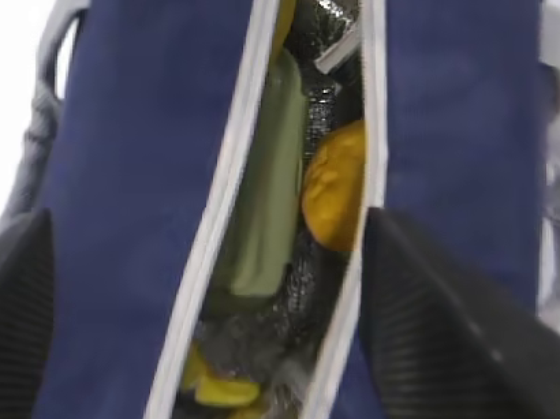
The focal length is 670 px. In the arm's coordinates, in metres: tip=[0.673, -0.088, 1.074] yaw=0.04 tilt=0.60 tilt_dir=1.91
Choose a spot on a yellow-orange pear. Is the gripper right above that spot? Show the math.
Yellow-orange pear: pixel (336, 187)
Going straight down, the gripper lands at: (282, 228)
Gap right in the image: about 0.026 m
Gap up in the image: about 0.020 m
Image right, in the arm's axes = (cos(yaw), sin(yaw)) = (cos(0.04), sin(0.04)) = (0.999, 0.040)
Image up, in the arm's axes = (-sin(yaw), cos(yaw)) = (-0.040, 0.999)
Move = gap right * image right + gap up * image up = 0.026 * (0.999, 0.040) + 0.020 * (-0.040, 0.999) = (0.025, 0.021) m
Goal = tip + move = (0.673, -0.088) + (0.025, 0.021) = (0.698, -0.067) m
Length of the move = sqrt(0.025^2 + 0.021^2) = 0.033 m
Lined up (within 0.02 m)? 0.033 >= 0.02, so no
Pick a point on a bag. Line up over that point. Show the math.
Bag: pixel (159, 88)
Going straight down, the gripper lands at: (282, 228)
Gap right in the image: about -0.027 m
Gap up in the image: about 0.046 m
Image right, in the arm's axes = (cos(yaw), sin(yaw)) = (cos(0.04), sin(0.04)) = (0.999, 0.040)
Image up, in the arm's axes = (-sin(yaw), cos(yaw)) = (-0.040, 0.999)
Move = gap right * image right + gap up * image up = -0.027 * (0.999, 0.040) + 0.046 * (-0.040, 0.999) = (-0.029, 0.045) m
Goal = tip + move = (0.673, -0.088) + (-0.029, 0.045) = (0.644, -0.043) m
Length of the move = sqrt((-0.029)^2 + 0.045^2) = 0.054 m
Lined up already (within 0.02 m)? 0.054 >= 0.02, so no
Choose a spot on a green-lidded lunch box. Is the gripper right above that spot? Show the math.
Green-lidded lunch box: pixel (268, 184)
Going straight down, the gripper lands at: (282, 228)
Gap right in the image: about -0.007 m
Gap up in the image: about 0.021 m
Image right, in the arm's axes = (cos(yaw), sin(yaw)) = (cos(0.04), sin(0.04)) = (0.999, 0.040)
Image up, in the arm's axes = (-sin(yaw), cos(yaw)) = (-0.040, 0.999)
Move = gap right * image right + gap up * image up = -0.007 * (0.999, 0.040) + 0.021 * (-0.040, 0.999) = (-0.008, 0.021) m
Goal = tip + move = (0.673, -0.088) + (-0.008, 0.021) = (0.665, -0.067) m
Length of the move = sqrt((-0.008)^2 + 0.021^2) = 0.022 m
Lined up (within 0.02 m)? 0.022 >= 0.02, so no
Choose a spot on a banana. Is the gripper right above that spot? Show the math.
Banana: pixel (227, 389)
Going straight down, the gripper lands at: (282, 228)
Gap right in the image: about -0.024 m
Gap up in the image: about -0.065 m
Image right, in the arm's axes = (cos(yaw), sin(yaw)) = (cos(0.04), sin(0.04)) = (0.999, 0.040)
Image up, in the arm's axes = (-sin(yaw), cos(yaw)) = (-0.040, 0.999)
Move = gap right * image right + gap up * image up = -0.024 * (0.999, 0.040) + (-0.065) * (-0.040, 0.999) = (-0.021, -0.066) m
Goal = tip + move = (0.673, -0.088) + (-0.021, -0.066) = (0.652, -0.154) m
Length of the move = sqrt((-0.021)^2 + (-0.066)^2) = 0.069 m
Lined up (within 0.02 m)? 0.069 >= 0.02, so no
